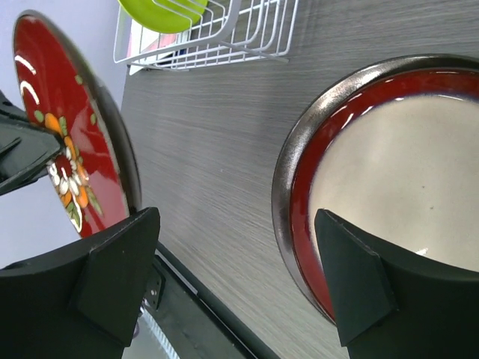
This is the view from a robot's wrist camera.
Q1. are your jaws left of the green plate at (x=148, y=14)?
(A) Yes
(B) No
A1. B

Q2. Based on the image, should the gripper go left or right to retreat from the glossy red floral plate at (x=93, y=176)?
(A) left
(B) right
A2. B

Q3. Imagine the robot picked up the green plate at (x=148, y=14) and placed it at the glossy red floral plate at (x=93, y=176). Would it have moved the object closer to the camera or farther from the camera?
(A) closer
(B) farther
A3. A

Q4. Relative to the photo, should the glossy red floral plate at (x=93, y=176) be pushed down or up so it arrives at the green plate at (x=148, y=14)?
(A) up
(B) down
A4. A

